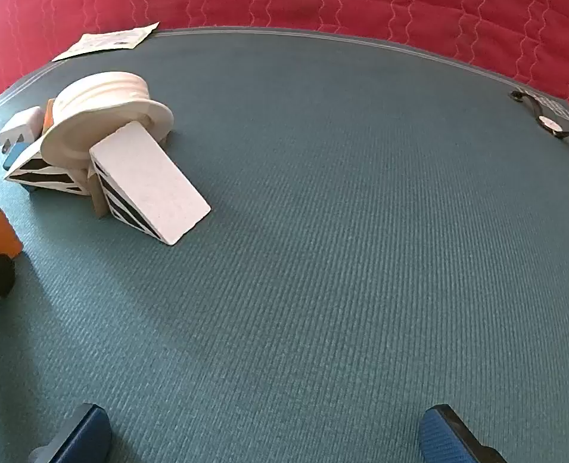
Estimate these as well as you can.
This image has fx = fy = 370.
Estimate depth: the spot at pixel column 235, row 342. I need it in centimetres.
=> 12.6 centimetres
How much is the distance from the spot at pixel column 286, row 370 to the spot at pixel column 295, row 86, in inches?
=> 9.7 inches
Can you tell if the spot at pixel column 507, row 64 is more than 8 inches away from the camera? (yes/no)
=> yes
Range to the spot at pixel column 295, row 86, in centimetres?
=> 29.8 centimetres
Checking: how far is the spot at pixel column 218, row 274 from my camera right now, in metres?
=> 0.149 metres
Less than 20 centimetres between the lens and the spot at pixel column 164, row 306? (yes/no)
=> yes
